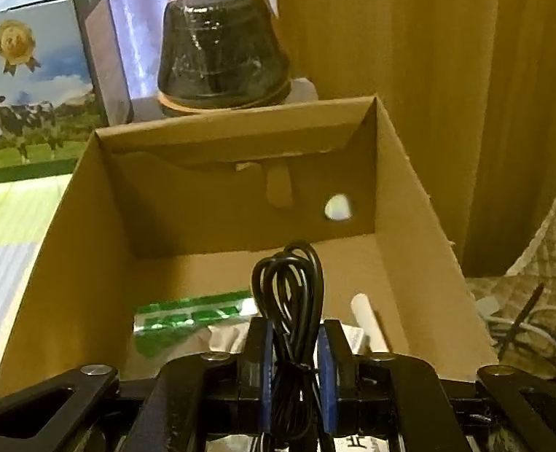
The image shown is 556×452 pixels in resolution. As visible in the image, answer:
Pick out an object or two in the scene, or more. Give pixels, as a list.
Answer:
- cable (288, 281)

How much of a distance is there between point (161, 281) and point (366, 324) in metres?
0.173

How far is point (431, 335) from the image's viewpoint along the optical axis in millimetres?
305

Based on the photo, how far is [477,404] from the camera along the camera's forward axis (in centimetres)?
8.2

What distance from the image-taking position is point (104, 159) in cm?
39.7

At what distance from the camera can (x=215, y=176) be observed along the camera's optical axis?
414 mm

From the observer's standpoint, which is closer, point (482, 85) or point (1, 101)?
point (1, 101)

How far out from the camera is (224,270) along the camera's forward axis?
44.8 cm

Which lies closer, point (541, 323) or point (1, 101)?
point (1, 101)

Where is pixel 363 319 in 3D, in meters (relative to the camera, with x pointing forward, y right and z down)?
(0.380, 0.060, 0.066)

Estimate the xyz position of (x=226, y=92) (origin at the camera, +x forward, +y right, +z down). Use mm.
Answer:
(481, -47, -119)

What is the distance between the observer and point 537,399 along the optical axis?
0.078 metres

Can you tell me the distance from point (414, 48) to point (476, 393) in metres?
0.696

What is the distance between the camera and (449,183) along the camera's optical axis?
0.868 metres

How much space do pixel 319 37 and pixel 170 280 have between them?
0.406 meters

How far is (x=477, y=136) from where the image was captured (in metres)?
0.812

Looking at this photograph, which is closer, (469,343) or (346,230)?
(469,343)

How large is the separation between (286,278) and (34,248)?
41.5 cm
